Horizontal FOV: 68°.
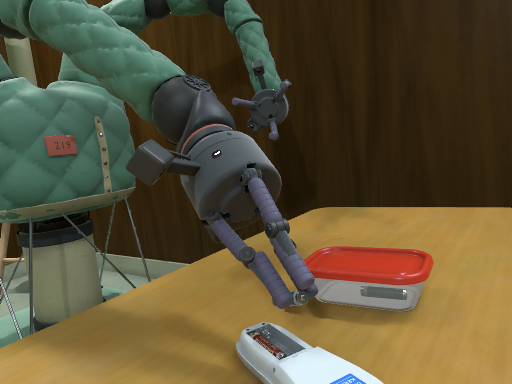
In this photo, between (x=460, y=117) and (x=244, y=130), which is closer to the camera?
(x=460, y=117)

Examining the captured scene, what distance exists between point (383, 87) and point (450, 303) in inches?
34.70

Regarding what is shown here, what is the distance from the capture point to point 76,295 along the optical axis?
3.035ft

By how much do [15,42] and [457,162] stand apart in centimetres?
115.8

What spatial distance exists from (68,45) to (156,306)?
12.73 inches

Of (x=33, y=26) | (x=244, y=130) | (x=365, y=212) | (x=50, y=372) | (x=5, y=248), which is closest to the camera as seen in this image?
(x=50, y=372)

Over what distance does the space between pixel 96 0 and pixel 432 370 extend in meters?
2.041

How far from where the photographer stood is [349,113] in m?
1.189

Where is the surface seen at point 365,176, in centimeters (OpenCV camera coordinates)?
(34.2, -4.8, 119.2)

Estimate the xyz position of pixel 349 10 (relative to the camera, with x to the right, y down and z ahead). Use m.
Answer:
(0.279, -0.541, 1.137)

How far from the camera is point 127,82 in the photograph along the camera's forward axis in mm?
422

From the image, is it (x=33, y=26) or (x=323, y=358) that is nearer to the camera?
(x=323, y=358)

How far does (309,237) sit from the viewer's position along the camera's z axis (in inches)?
26.09

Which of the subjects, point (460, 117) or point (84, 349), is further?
point (460, 117)

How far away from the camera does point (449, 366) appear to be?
0.268m

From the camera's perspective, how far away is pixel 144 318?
406mm

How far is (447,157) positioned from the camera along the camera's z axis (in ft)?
3.447

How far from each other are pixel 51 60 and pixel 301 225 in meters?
1.974

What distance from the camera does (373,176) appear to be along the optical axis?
117.8 centimetres

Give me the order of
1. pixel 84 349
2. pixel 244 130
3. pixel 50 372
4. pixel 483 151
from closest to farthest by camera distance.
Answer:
pixel 50 372 → pixel 84 349 → pixel 483 151 → pixel 244 130

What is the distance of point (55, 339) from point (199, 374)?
0.179 m

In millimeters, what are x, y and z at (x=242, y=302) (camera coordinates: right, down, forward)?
(-15, 121, 418)

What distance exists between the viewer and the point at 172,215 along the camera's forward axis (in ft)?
5.704
